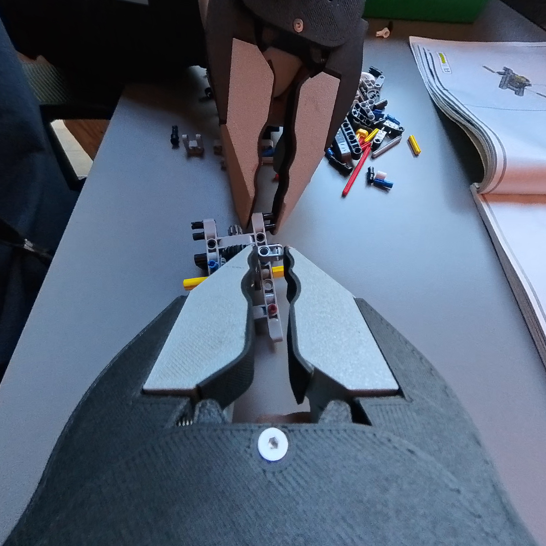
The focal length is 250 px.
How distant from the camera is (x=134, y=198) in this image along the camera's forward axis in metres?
0.210

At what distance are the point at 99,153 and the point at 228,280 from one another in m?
0.224

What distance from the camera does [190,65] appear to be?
0.267 m

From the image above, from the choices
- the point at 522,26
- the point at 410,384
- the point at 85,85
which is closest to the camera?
the point at 410,384

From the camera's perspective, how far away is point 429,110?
0.263 metres

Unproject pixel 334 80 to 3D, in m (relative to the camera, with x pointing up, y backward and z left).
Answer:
(0.116, -0.151, -0.037)

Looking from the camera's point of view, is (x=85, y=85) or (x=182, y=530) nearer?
(x=182, y=530)

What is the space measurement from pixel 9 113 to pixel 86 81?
15.3 cm

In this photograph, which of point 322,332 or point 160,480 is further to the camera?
point 322,332

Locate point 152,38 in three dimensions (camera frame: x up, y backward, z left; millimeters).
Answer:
(222, -236, 114)

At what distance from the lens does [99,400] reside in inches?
2.40

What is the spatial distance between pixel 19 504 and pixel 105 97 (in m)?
0.357

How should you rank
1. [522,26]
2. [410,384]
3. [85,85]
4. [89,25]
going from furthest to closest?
[522,26] > [85,85] > [89,25] > [410,384]

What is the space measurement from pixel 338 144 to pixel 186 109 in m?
0.164

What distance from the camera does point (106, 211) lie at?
0.204m

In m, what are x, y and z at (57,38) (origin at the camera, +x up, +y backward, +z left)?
(0.232, -0.246, 0.213)

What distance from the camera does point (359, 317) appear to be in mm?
86

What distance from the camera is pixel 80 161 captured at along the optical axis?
1124 millimetres

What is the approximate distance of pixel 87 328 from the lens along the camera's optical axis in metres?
0.163

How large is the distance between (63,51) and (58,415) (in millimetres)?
345

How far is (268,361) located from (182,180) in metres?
0.170

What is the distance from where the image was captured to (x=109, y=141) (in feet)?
0.785

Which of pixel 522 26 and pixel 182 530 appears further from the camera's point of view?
pixel 522 26
